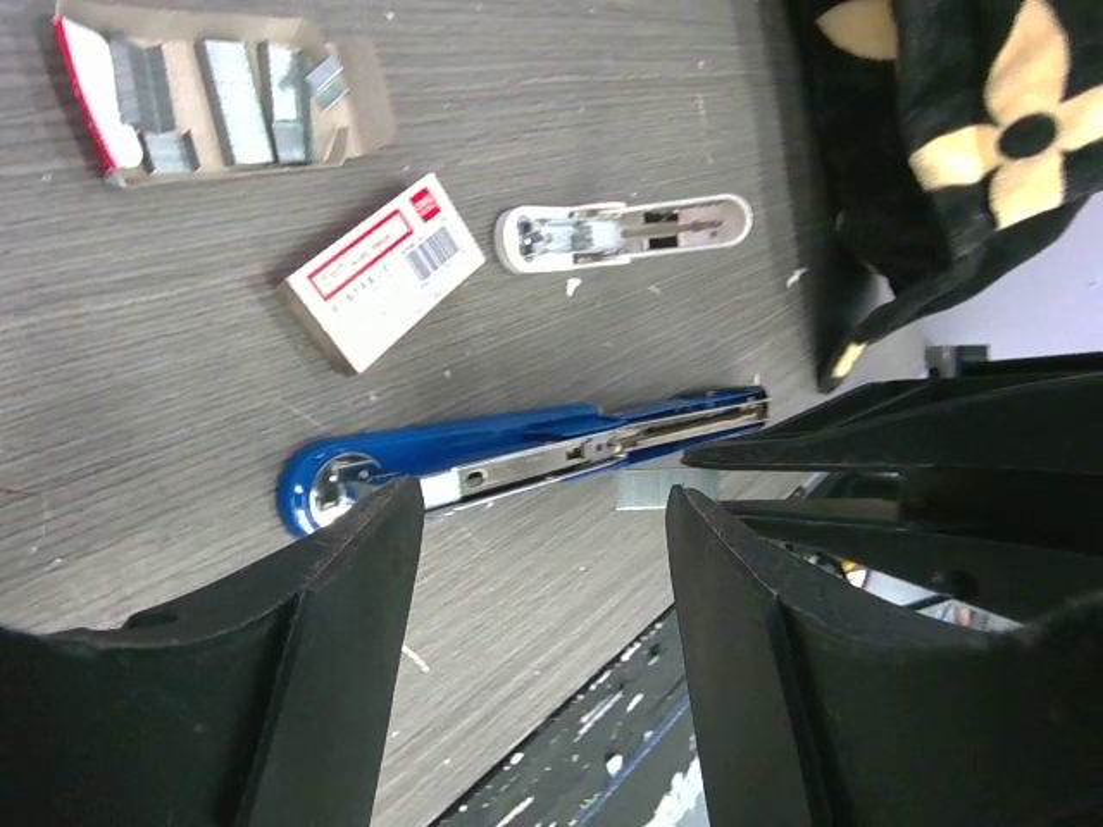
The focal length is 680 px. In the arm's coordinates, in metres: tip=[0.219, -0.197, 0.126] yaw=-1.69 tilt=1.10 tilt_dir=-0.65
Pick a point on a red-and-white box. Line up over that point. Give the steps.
Red-and-white box: pixel (388, 271)
Spot straight below the gripper: (319, 463)
Gap right in the image ≈ 0.018 m
Gap up in the image ≈ 0.065 m
Image right, in the arm's axes = (cos(yaw), sin(yaw)) = (cos(-1.69), sin(-1.69)) = (-0.119, -0.993)
Image up, in the arm's axes = (-sin(yaw), cos(yaw)) = (0.993, -0.119)
Move = gap right * image right + gap up * image up = 0.018 * (-0.119, -0.993) + 0.065 * (0.993, -0.119) = (0.062, -0.026) m
New position = tip + move = (0.219, -0.197) + (0.062, -0.026) = (0.281, -0.223) m
Length of the move = sqrt(0.062^2 + (-0.026)^2) = 0.067 m
Lined up already (within 0.02 m)? 0.067 >= 0.02, so no
